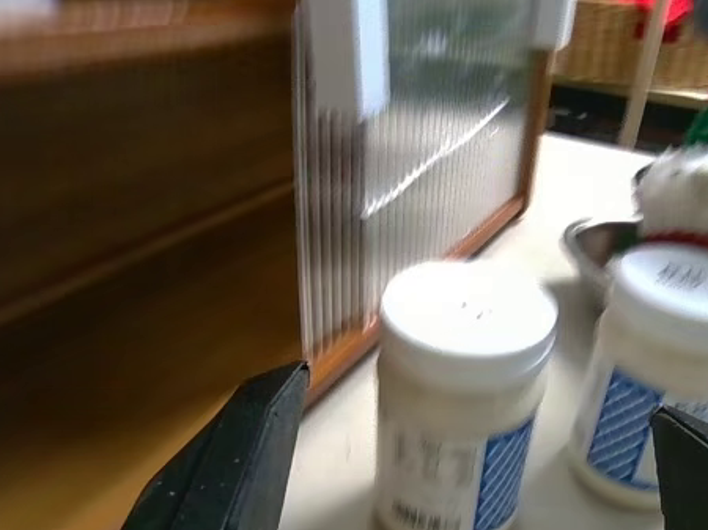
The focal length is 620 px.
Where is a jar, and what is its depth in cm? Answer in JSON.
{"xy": [468, 327], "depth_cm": 19.5}
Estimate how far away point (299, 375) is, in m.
0.10
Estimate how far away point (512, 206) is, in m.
0.48
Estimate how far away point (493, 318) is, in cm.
20.0
